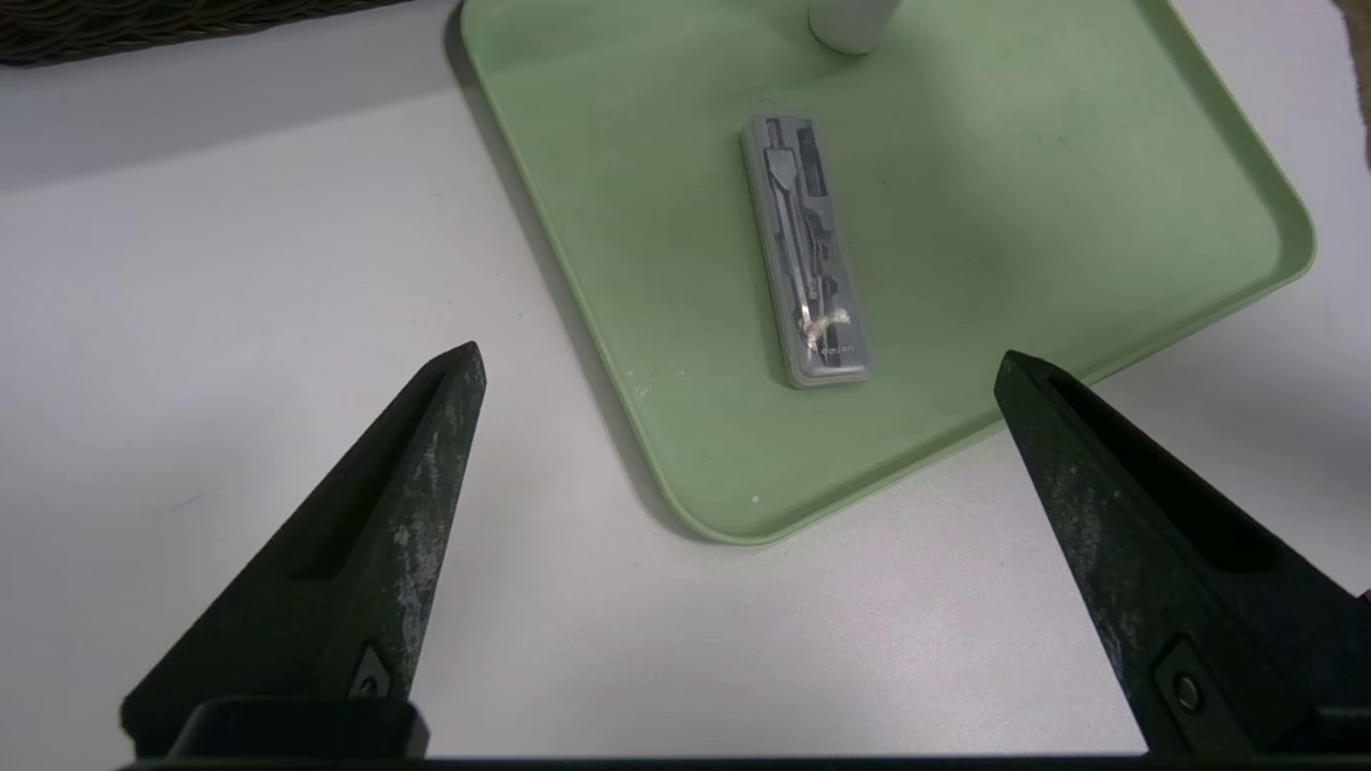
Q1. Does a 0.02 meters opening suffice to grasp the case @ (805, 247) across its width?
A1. nope

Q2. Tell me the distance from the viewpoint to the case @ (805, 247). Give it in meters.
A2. Estimated at 0.287 meters.

